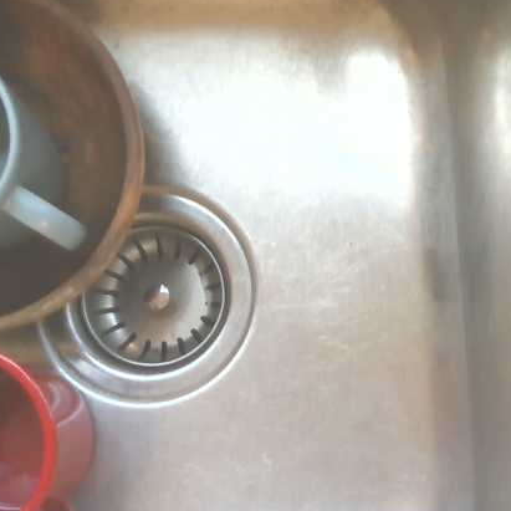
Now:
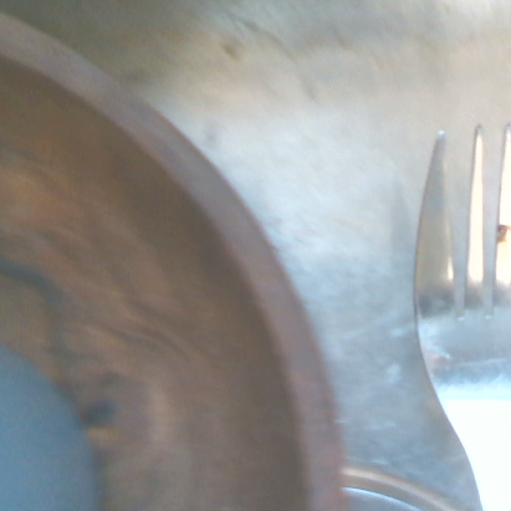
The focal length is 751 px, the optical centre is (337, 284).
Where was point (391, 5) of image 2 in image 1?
out of view
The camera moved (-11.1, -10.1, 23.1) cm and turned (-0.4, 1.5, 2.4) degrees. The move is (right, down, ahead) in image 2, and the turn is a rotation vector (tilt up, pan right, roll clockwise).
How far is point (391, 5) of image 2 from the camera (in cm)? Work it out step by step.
Match in image 1: out of view, so can't triangulate
Estimated depth: about 18.3 cm
